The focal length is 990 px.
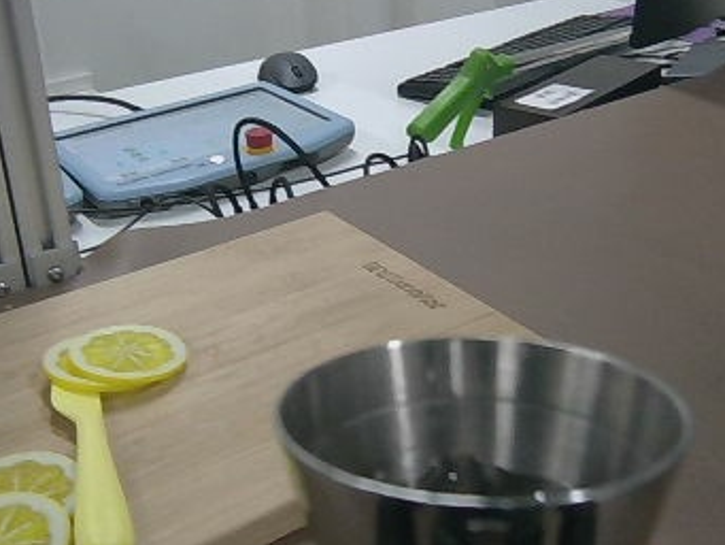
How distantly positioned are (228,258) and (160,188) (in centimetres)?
37.3

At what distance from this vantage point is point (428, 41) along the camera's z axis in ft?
4.97

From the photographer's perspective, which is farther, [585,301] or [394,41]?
[394,41]

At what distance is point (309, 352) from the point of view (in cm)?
51.2

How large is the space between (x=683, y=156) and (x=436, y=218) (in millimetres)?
224

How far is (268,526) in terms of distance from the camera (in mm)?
410

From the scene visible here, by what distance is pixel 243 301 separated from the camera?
0.56m

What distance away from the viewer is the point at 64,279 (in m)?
0.62

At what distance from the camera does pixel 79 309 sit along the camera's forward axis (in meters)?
0.56

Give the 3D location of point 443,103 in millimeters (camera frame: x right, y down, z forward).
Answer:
(83, -174, 1010)

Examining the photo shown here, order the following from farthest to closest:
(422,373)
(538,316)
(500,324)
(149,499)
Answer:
(538,316)
(500,324)
(149,499)
(422,373)

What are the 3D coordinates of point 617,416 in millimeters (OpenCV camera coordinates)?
(31, 17, 120)

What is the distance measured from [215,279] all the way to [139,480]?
0.594 ft

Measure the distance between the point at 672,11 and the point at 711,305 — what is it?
488mm

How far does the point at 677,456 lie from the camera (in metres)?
0.10

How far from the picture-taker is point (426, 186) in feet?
2.44

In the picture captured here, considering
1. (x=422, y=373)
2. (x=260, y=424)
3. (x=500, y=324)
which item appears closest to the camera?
(x=422, y=373)

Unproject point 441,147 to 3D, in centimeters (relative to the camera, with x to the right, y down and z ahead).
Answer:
(8.6, -13.6, 107.1)

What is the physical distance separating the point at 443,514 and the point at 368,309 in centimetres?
45.4

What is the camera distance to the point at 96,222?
3.123 feet

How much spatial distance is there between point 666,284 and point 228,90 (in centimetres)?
76.0

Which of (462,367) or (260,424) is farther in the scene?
(260,424)

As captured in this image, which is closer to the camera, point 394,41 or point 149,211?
point 149,211
